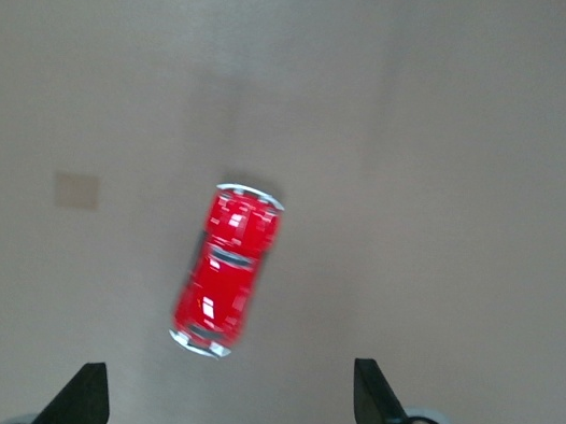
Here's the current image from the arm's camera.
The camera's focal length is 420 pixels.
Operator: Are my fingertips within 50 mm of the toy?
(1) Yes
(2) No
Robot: 2
